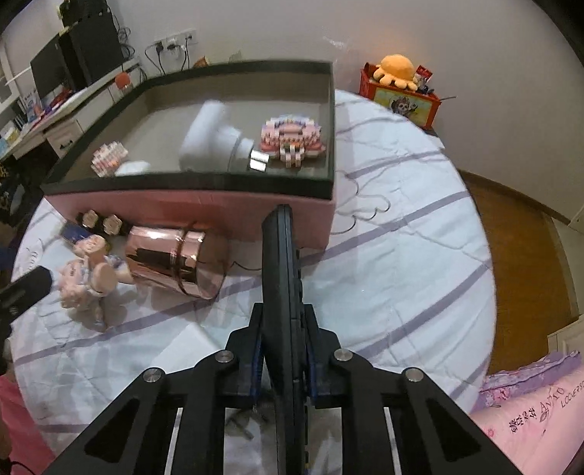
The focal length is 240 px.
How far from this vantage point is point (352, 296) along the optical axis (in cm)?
13.6

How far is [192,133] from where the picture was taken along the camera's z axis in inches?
5.90

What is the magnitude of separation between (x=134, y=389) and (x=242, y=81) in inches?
13.15

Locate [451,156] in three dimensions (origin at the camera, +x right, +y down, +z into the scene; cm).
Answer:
(98.3, -50.7, 115.7)

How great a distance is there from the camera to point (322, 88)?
0.259 meters

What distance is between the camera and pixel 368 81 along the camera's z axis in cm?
74.5

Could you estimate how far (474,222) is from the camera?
17.1 centimetres

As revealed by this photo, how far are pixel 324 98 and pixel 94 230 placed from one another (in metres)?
0.293

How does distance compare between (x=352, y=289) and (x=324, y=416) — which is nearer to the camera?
(x=324, y=416)

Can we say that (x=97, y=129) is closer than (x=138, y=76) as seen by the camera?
Yes

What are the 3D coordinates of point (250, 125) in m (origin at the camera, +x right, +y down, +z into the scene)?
(-0.044, -0.124, 0.238)

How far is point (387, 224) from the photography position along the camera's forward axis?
6.55 inches

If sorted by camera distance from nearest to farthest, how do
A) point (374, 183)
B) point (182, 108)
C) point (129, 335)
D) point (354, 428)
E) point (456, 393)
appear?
point (354, 428) → point (456, 393) → point (129, 335) → point (374, 183) → point (182, 108)

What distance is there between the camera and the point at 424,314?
0.420 ft

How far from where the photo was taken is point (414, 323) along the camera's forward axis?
0.125 meters

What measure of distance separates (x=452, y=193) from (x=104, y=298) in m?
0.314

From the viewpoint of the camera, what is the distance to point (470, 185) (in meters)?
1.234

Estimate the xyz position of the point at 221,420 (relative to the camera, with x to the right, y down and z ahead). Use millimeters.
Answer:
(-21, 54, 53)

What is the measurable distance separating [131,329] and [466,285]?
236 millimetres

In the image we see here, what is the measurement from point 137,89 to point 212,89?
0.391 feet

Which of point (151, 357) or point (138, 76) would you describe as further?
point (138, 76)

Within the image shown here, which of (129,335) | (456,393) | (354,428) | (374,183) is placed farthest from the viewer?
(374,183)

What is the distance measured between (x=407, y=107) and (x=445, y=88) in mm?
365
